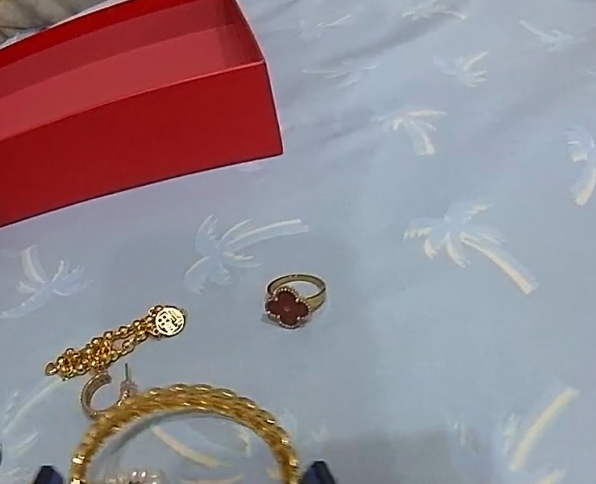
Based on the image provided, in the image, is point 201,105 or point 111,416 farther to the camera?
point 201,105

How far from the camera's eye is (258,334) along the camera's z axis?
161 mm

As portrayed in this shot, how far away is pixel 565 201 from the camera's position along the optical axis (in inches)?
7.77

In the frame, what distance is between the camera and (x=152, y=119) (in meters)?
0.216

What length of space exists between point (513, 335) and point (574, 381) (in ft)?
0.084

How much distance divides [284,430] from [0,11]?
2.074 ft

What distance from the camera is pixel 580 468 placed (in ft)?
0.372

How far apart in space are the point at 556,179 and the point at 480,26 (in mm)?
179

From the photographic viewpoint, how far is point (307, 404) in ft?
0.456

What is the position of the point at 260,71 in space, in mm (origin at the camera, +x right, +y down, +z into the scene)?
(-13, -76, 212)

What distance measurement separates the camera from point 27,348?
16.6cm

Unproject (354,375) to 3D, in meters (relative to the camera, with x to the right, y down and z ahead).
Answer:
(0.018, 0.039, 0.145)

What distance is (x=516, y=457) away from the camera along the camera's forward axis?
0.391 feet

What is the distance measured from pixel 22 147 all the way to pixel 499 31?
0.322 metres

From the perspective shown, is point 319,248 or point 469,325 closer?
point 469,325

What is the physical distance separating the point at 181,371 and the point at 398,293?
77mm

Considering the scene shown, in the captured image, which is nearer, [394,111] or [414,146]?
[414,146]

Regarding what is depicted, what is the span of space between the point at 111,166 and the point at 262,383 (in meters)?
0.137

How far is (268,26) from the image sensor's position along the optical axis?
15.32 inches

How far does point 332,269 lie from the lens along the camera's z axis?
0.180 m

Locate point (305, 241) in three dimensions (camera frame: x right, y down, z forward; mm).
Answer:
(3, 0, 193)

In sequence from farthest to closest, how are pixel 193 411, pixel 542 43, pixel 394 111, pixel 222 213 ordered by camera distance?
pixel 542 43 → pixel 394 111 → pixel 222 213 → pixel 193 411

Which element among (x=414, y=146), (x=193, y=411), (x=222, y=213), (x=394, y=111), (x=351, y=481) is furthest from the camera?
(x=394, y=111)
